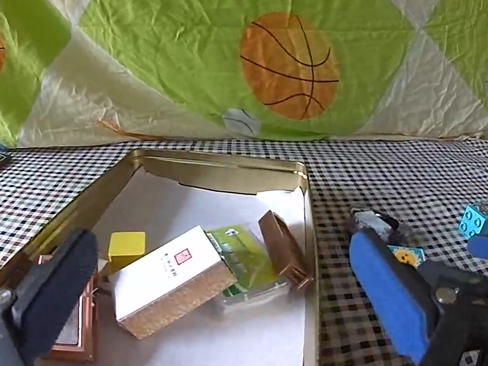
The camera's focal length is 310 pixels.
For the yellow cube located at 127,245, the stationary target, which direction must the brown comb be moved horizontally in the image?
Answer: left
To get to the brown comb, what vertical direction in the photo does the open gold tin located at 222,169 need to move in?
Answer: down
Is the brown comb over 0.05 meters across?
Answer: no
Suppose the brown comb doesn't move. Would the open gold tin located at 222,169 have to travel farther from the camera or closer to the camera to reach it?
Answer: closer
